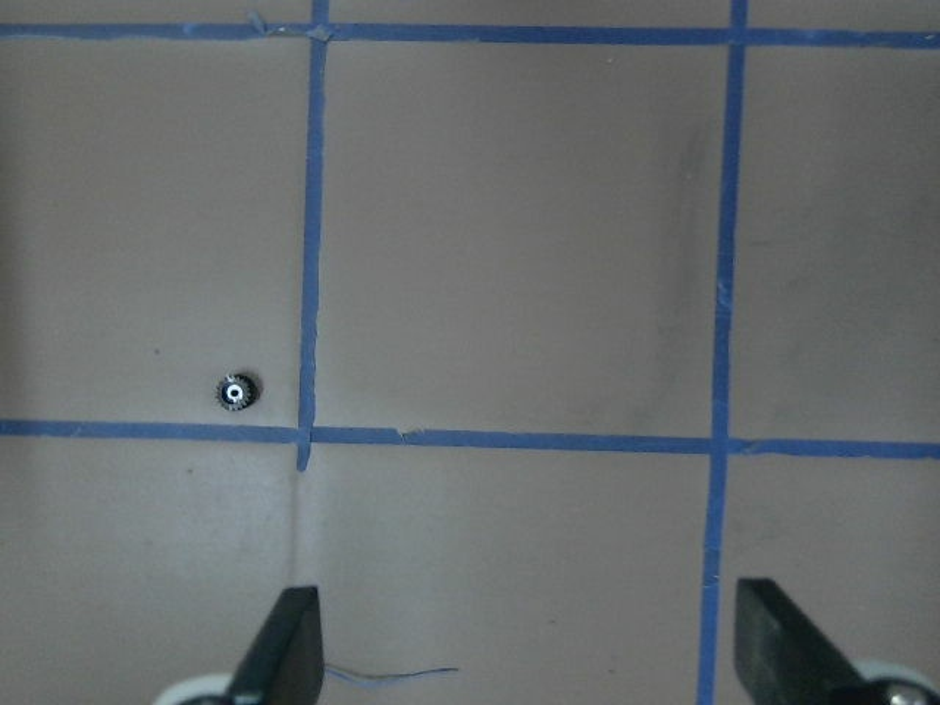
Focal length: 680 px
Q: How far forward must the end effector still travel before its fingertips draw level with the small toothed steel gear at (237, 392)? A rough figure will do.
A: about 25 cm
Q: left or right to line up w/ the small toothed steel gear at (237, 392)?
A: left
